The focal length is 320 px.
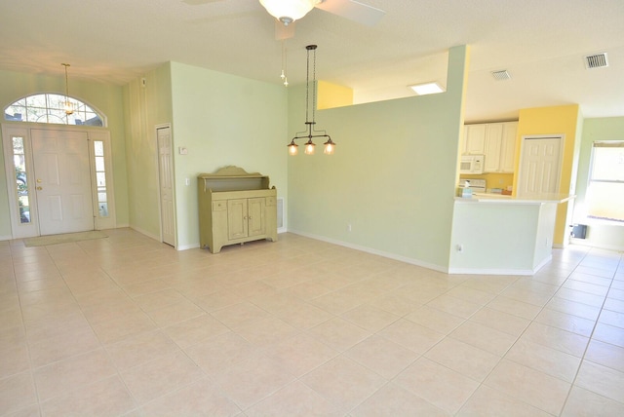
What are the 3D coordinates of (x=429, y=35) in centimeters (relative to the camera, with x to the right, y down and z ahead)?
(131, -193, 362)

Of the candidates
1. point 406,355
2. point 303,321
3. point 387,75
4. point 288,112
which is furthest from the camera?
point 288,112

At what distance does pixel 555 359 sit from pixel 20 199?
7.87 meters

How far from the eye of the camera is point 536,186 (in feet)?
20.7

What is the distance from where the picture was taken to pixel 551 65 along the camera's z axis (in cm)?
446

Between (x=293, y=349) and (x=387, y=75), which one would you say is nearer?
(x=293, y=349)

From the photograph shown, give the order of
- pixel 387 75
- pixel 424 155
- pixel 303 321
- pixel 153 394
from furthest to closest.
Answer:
pixel 387 75 > pixel 424 155 > pixel 303 321 > pixel 153 394

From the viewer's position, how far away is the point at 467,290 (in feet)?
12.3

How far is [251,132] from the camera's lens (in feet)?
19.5

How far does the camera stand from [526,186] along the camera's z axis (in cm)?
642

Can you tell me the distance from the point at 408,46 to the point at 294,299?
328cm

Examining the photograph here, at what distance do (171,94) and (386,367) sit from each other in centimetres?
467

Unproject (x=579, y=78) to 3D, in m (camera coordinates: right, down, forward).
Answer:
(3.88, -1.89, 4.70)

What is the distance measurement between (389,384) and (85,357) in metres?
2.19

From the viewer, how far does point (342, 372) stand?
7.38 feet

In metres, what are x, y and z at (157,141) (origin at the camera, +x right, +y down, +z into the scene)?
(-2.62, -1.13, 5.50)

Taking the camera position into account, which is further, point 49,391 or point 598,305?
point 598,305

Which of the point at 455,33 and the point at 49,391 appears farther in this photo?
the point at 455,33

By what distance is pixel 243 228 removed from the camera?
18.0 feet

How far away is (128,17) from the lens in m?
3.27

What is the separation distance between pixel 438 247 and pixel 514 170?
350cm

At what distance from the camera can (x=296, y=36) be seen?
3691mm

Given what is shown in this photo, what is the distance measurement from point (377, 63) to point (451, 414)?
14.2ft
